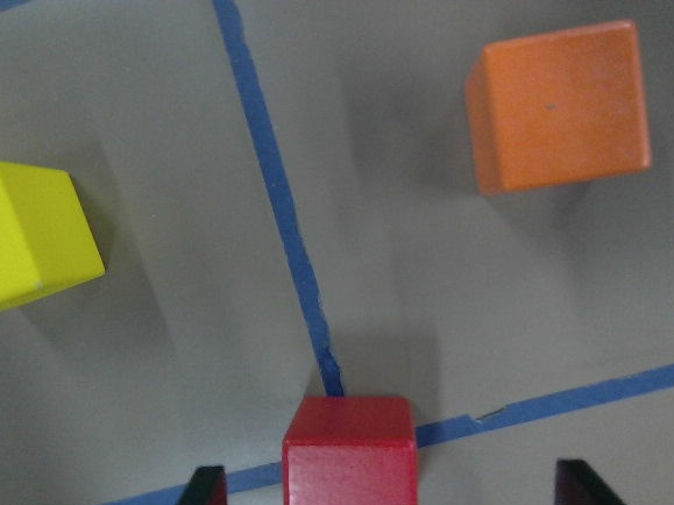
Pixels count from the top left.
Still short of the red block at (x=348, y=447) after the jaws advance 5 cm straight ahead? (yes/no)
No.
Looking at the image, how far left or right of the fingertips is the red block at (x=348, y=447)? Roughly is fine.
Left: 1 cm.
